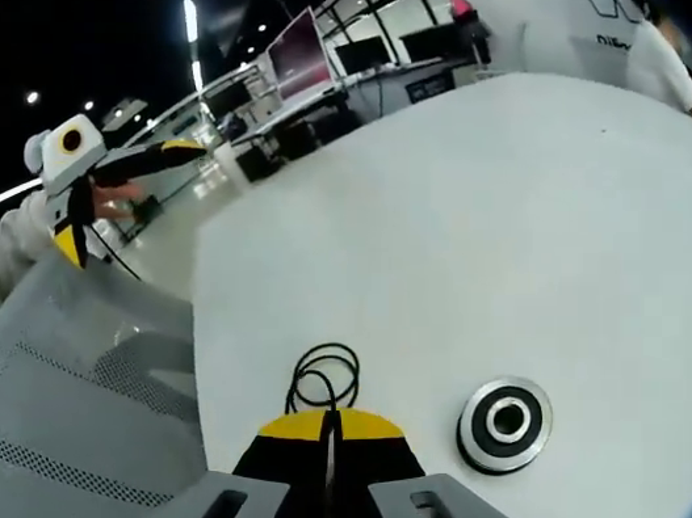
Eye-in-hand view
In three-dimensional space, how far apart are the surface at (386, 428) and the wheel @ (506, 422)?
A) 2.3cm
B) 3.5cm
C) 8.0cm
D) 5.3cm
D) 5.3cm
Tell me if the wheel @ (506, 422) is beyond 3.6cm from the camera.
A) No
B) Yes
B) Yes
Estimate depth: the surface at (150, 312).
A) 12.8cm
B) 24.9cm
B) 24.9cm
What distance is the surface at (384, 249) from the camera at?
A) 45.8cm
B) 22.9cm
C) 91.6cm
B) 22.9cm
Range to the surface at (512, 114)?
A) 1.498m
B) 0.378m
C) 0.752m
B) 0.378m
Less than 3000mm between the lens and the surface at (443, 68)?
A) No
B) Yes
B) Yes
